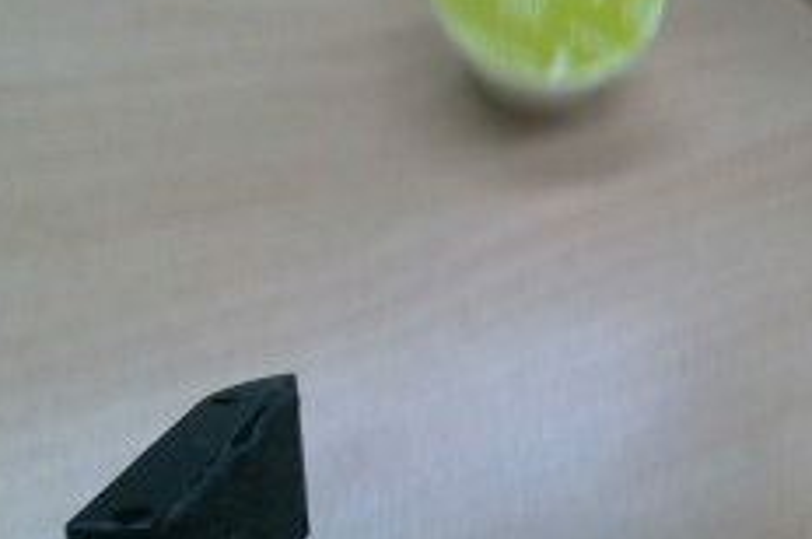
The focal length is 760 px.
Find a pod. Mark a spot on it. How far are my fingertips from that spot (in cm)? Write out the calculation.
Where the fingertips would meet: at (565, 429), depth: about 11.4 cm
Pod: at (547, 19), depth: about 16.6 cm
Ahead = object depth - fingertip depth = 16.6 - 11.4 = 5.2 cm
Right of the fingertips: about 0.1 cm
Down from the fingertips: about -8.6 cm
Straight-line distance = sqrt(ahead^2 + right^2 + down^2) = sqrt(5.2^2 + 0.1^2 + (-8.6)^2) = 10.1 cm
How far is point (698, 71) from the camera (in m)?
0.21
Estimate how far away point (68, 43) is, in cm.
19.2
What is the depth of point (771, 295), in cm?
17.0
